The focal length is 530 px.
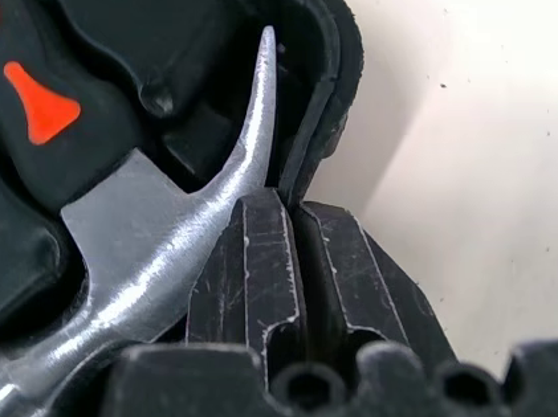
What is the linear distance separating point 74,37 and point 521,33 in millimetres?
114

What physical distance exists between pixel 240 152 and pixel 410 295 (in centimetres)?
5.5

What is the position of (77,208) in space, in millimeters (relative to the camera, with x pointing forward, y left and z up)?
(114, 45, 0)

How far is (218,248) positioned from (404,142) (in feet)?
0.19

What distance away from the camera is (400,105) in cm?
13.0

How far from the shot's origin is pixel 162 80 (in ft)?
0.40

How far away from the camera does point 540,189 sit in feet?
0.41

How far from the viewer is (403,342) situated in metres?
0.07

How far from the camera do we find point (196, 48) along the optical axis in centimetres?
12.4

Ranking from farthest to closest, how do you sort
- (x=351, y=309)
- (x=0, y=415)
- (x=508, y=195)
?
(x=508, y=195) > (x=0, y=415) > (x=351, y=309)

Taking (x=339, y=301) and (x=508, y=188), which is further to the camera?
(x=508, y=188)

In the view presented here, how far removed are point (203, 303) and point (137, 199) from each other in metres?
0.04

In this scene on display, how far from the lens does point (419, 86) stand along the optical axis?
0.13 meters

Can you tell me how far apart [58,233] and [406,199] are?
0.08 m

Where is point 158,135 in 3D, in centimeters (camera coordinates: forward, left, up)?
(12.4, 2.9, 1.7)

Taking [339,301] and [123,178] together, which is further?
[123,178]

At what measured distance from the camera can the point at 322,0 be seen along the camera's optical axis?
12.2 cm

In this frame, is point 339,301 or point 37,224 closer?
point 339,301

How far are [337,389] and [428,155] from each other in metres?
0.08

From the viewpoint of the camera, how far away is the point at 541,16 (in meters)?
0.14

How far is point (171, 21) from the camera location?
0.414 ft

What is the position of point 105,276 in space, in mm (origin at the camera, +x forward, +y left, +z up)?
(109, 37, -14)

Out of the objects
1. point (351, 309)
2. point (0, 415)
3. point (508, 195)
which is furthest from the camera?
point (508, 195)
